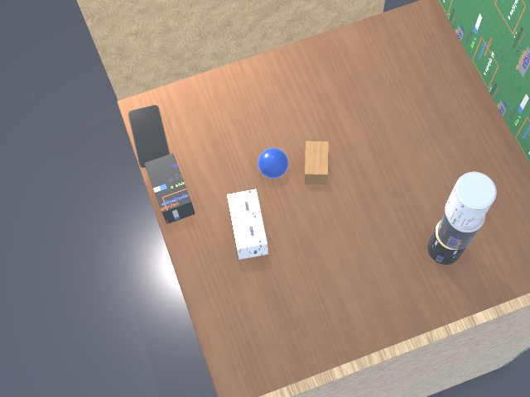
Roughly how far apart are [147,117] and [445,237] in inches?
29.64

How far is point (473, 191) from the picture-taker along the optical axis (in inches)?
55.56

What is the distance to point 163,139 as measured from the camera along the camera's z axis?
1.832 meters

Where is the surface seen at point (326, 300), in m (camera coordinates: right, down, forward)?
(0.133, 0.220, 1.681)

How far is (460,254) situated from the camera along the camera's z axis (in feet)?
5.414

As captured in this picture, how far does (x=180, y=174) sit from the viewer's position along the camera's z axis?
172.6 cm

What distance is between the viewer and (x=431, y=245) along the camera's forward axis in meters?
1.667

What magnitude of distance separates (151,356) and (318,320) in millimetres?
1033

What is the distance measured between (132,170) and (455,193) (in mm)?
1604

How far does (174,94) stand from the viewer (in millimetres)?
1887

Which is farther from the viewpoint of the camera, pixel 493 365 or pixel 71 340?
pixel 71 340

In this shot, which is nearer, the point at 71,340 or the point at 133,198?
the point at 71,340

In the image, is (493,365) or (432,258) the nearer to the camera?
(432,258)

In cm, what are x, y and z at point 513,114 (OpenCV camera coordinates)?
(56.6, -19.1, 177.7)

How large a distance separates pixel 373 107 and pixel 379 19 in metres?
0.253

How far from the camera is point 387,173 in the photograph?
179.0 cm

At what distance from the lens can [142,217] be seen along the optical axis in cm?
272.7
